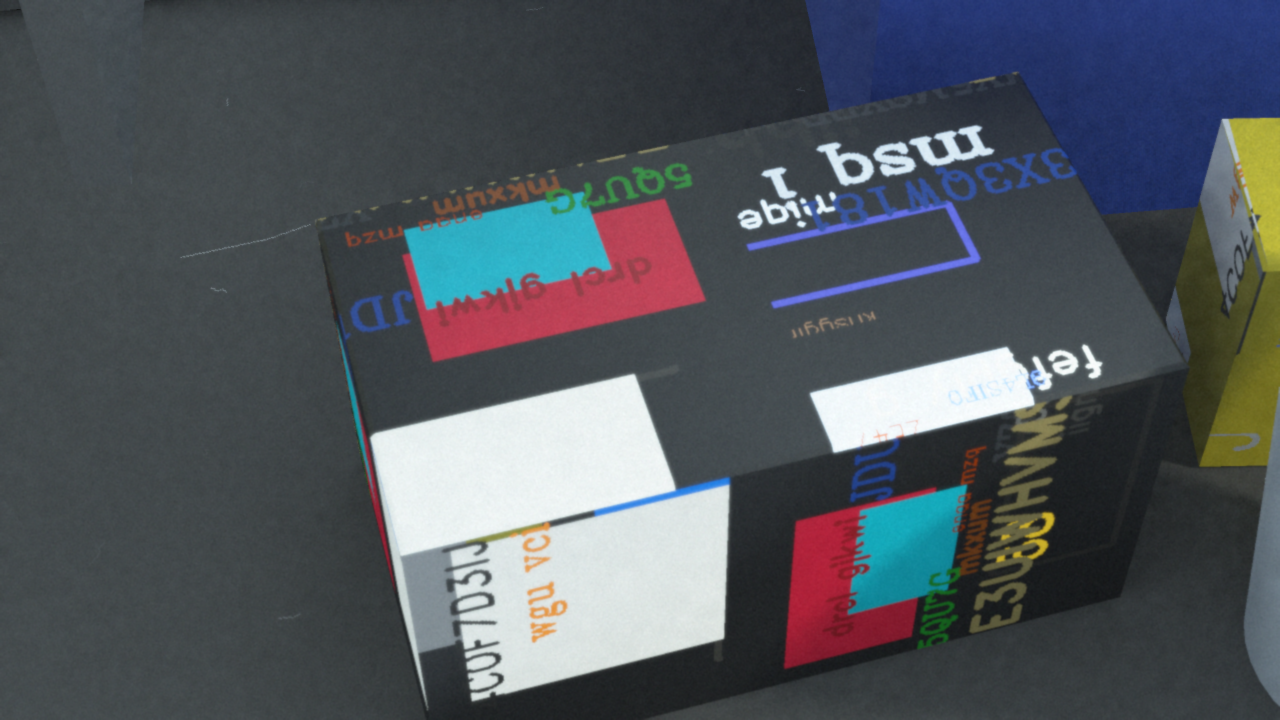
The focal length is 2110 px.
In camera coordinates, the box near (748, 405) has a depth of 327 mm.
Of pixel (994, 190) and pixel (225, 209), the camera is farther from pixel (225, 209).
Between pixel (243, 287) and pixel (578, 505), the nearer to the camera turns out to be pixel (578, 505).
